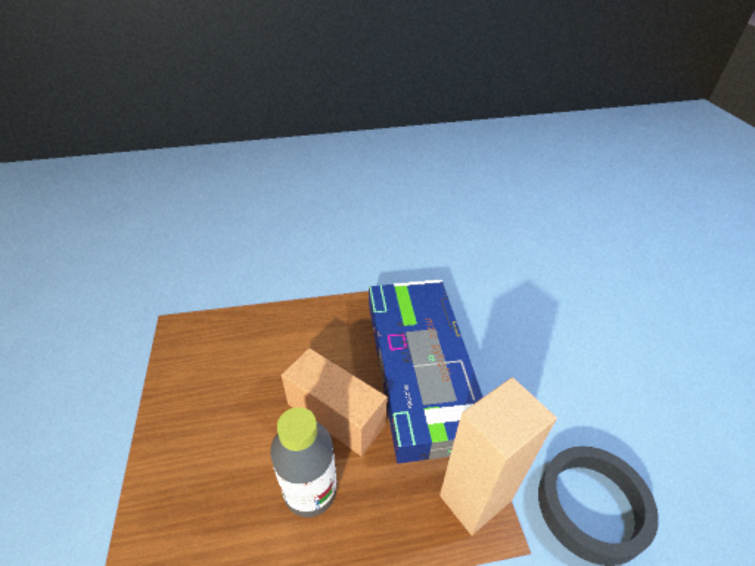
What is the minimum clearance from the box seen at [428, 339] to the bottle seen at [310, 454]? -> 6.1 centimetres
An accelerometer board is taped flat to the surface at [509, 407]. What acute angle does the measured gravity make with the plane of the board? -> 90 degrees
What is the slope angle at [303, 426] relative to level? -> 0 degrees
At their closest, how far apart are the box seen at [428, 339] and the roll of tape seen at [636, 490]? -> 5.3 centimetres
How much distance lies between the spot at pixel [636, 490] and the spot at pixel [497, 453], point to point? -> 20.5 centimetres
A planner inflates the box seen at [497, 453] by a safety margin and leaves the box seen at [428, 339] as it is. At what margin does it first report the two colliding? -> 1.1 centimetres
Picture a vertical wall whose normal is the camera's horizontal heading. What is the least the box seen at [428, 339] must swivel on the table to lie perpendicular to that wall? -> 9 degrees
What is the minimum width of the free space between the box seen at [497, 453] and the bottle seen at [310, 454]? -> 9.8 centimetres
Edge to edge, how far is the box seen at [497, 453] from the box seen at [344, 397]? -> 8.3 centimetres
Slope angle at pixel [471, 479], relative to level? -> 90 degrees
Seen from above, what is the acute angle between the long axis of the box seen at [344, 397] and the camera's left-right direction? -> 36 degrees
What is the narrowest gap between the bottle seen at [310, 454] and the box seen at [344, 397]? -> 2.9 centimetres
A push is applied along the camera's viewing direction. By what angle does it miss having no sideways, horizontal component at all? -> 46 degrees
